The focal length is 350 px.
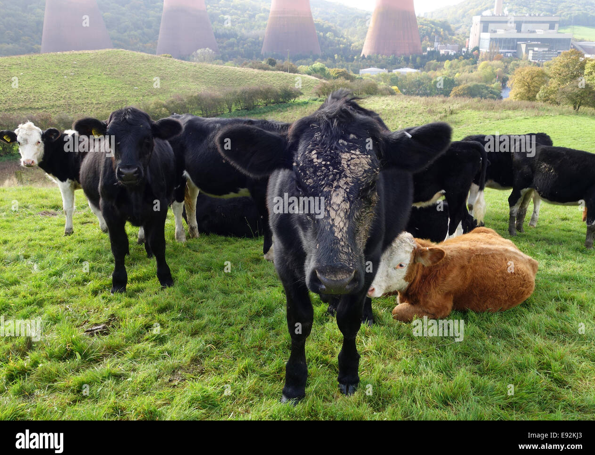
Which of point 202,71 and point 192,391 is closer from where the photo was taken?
point 192,391

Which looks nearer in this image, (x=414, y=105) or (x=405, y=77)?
(x=414, y=105)

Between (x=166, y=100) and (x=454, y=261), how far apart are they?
149ft

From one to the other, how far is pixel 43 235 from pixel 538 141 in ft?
37.7

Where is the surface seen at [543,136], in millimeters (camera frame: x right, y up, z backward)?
(6313, 2323, -8935)

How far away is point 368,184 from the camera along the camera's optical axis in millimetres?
2293

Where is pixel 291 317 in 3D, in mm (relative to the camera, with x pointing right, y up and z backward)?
(-52, -745, -2892)

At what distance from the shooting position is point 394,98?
125 ft

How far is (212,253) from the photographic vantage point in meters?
6.27

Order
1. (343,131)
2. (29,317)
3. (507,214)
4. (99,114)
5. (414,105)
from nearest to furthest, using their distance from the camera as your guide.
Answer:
(343,131), (29,317), (507,214), (414,105), (99,114)

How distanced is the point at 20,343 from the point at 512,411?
15.2ft

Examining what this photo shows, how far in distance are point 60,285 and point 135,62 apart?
71.9 m

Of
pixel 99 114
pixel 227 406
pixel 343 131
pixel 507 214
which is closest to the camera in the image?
pixel 343 131

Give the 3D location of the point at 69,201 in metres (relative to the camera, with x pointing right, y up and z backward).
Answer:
(-4.87, 0.55, -7.47)

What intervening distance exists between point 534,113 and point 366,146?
104ft

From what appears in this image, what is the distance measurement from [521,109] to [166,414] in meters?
34.6

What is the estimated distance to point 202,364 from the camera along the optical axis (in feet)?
11.3

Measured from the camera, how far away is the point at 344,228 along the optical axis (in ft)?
6.99

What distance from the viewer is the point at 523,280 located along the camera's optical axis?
13.8 feet

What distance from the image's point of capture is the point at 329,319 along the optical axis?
13.5 feet

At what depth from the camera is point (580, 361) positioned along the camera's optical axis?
3370mm

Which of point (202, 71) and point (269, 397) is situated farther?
point (202, 71)
